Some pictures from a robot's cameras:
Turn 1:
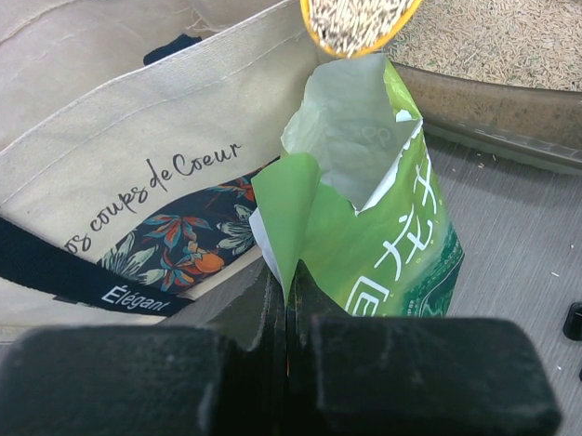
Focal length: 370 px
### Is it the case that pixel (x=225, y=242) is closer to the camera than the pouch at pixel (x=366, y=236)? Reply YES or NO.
NO

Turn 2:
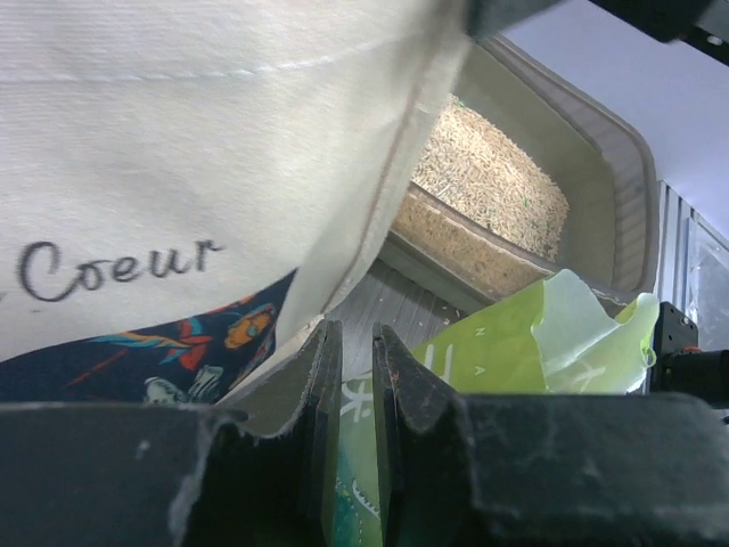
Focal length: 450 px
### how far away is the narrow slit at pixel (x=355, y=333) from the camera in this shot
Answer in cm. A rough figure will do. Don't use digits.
thirty-five centimetres

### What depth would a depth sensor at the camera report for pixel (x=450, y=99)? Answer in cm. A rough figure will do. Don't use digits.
forty-eight centimetres

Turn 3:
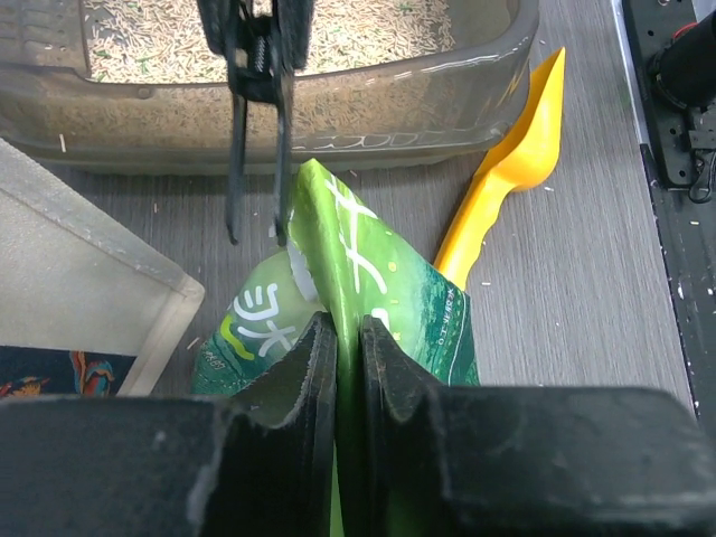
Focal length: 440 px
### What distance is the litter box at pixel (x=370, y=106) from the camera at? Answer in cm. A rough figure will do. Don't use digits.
twenty-four centimetres

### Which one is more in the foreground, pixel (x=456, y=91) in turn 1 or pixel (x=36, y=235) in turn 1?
pixel (x=36, y=235) in turn 1

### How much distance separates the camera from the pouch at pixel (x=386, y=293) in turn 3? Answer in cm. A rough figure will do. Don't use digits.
seventeen centimetres

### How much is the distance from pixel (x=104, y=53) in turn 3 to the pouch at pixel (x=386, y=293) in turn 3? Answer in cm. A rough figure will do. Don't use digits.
thirty centimetres

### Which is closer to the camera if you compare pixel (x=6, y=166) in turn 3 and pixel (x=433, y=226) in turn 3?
pixel (x=6, y=166) in turn 3

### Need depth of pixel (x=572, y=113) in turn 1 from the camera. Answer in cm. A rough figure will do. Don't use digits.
twenty-eight centimetres

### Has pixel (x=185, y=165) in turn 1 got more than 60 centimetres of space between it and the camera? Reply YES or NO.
NO

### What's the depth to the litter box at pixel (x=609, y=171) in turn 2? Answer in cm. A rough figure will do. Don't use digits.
forty-seven centimetres

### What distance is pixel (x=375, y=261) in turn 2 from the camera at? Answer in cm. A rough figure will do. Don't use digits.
thirty-eight centimetres

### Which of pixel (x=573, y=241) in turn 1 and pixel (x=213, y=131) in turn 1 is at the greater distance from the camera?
pixel (x=573, y=241) in turn 1

